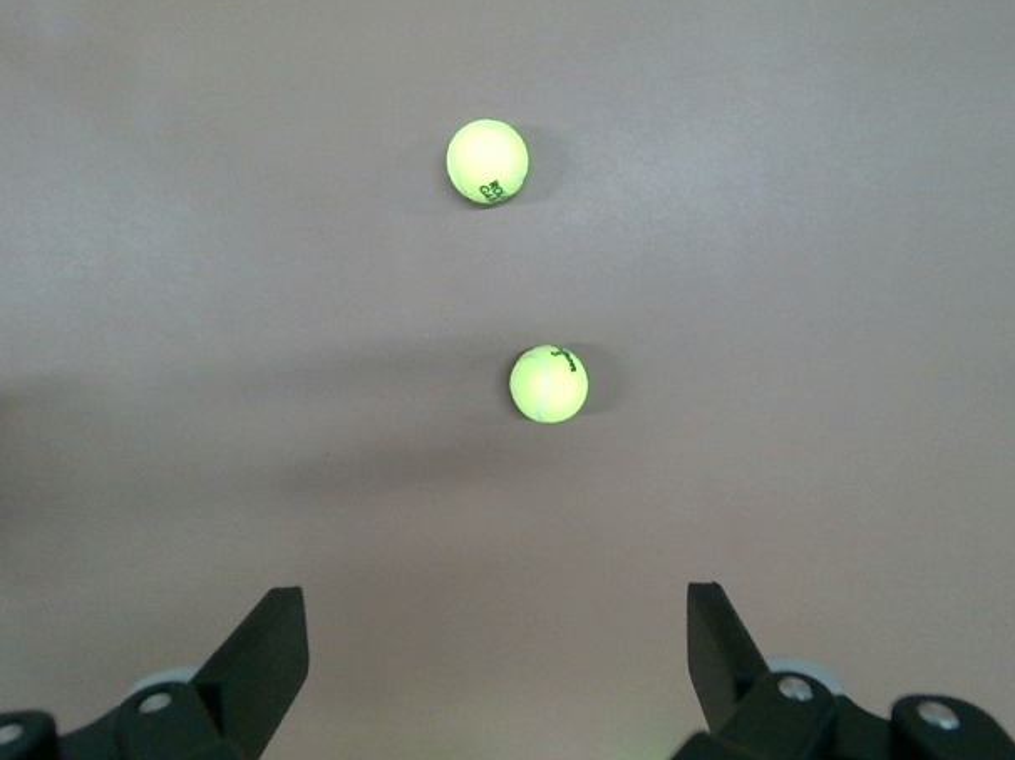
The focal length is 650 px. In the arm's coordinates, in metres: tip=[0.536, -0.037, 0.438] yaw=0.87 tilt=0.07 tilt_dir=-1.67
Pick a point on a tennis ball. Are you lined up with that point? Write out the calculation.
Tennis ball: at (548, 379)
Going straight down, the gripper lands at: (548, 360)
Gap right in the picture ≈ -0.001 m
Gap up in the picture ≈ -0.015 m
Picture right, in the arm's axes = (cos(yaw), sin(yaw)) = (cos(0.87), sin(0.87)) = (0.645, 0.764)
Picture up, in the arm's axes = (-sin(yaw), cos(yaw)) = (-0.764, 0.645)
Move = gap right × picture right + gap up × picture up = -0.001 × (0.645, 0.764) + (-0.015) × (-0.764, 0.645) = (0.011, -0.010) m
Goal = tip + move = (0.536, -0.037) + (0.011, -0.010) = (0.547, -0.047) m
Distance to move = √(0.011² + (-0.010)²) = 0.015 m
Lined up (within 0.02 m)? 0.015 < 0.02, so yes
